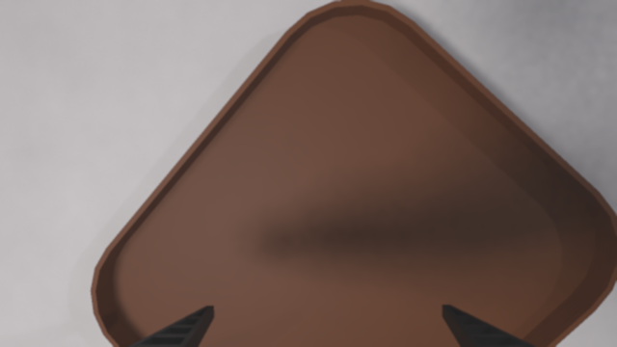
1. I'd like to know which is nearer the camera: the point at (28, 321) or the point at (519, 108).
the point at (519, 108)
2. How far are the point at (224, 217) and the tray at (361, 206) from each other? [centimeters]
roughly 7.8 cm
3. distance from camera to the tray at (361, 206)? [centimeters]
roughly 19.2 cm
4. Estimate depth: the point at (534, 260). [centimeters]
roughly 18.9 cm
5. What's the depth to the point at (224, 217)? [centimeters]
roughly 19.8 cm
